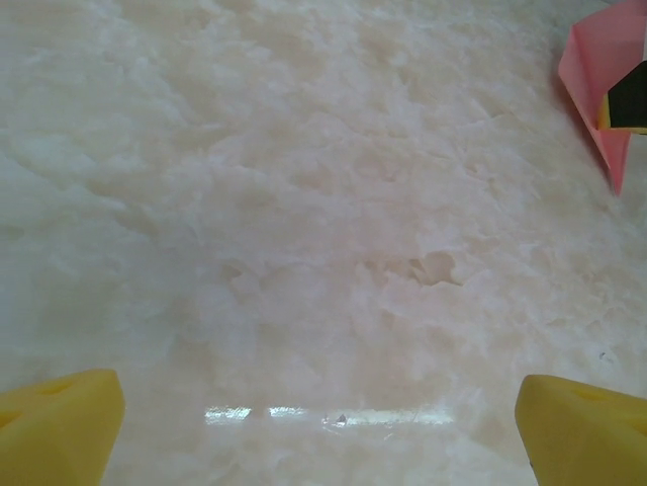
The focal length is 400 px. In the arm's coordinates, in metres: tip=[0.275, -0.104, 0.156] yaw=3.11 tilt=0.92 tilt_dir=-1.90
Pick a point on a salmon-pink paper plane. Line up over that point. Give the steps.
Salmon-pink paper plane: at (603, 65)
Going straight down, the gripper lands at: (223, 407)
Error right in the picture ≈ 0.311 m
Error up in the picture ≈ 0.302 m
Picture right, in the arm's axes = (cos(yaw), sin(yaw)) = (cos(3.11), sin(3.11)) = (-1.000, 0.032)
Picture up, in the arm's axes = (-sin(yaw), cos(yaw)) = (-0.032, -1.000)
Move = error right * picture right + error up * picture up = 0.311 * (-1.000, 0.032) + 0.302 * (-0.032, -1.000) = (-0.321, -0.292) m
Goal = tip + move = (0.275, -0.104) + (-0.321, -0.292) = (-0.046, -0.396) m
Distance to move = sqrt((-0.321)^2 + (-0.292)^2) = 0.434 m
Already lined up (within 0.02 m)? 0.434 >= 0.02, so no
